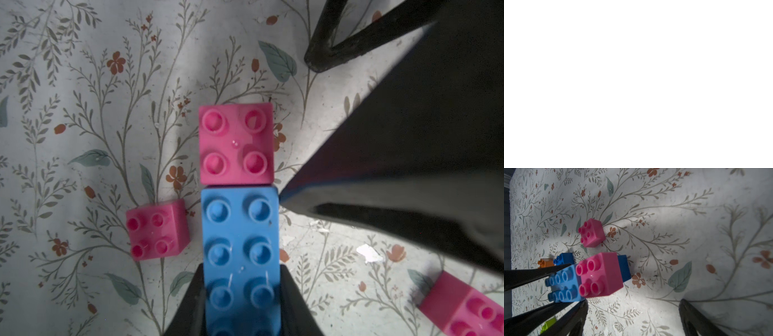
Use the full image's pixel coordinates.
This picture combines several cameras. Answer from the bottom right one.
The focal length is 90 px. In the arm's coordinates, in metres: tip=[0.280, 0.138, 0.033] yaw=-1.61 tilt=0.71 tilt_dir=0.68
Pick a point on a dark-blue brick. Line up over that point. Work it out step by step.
Dark-blue brick: pixel (624, 268)
Spot straight below the gripper: (644, 294)
Gap right in the picture ≈ -0.024 m
Gap up in the picture ≈ 0.030 m
Picture right, in the arm's axes = (cos(yaw), sin(yaw)) = (cos(-1.61), sin(-1.61)) = (-0.039, -0.999)
Picture up, in the arm's axes = (-sin(yaw), cos(yaw)) = (0.999, -0.039)
Move = gap right × picture right + gap up × picture up = -0.024 × (-0.039, -0.999) + 0.030 × (0.999, -0.039) = (0.031, 0.023) m
Goal = tip + move = (0.280, 0.138) + (0.031, 0.023) = (0.311, 0.161) m
Distance to move = √(0.031² + 0.023²) = 0.039 m
Lined up before moving (within 0.02 m)? 0.039 ≥ 0.02, so no
